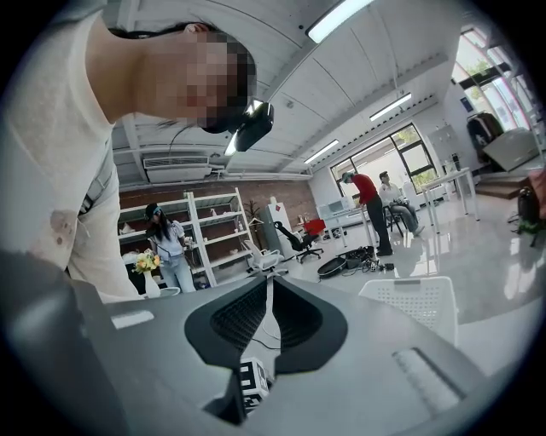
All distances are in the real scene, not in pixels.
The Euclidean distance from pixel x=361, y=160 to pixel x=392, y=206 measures 3.02 m.
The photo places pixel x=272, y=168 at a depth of 4.38 m.
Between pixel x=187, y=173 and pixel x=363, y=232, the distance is 4.64 m.
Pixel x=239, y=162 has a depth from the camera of 3.35 m.
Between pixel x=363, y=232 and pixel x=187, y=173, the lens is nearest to pixel x=187, y=173.
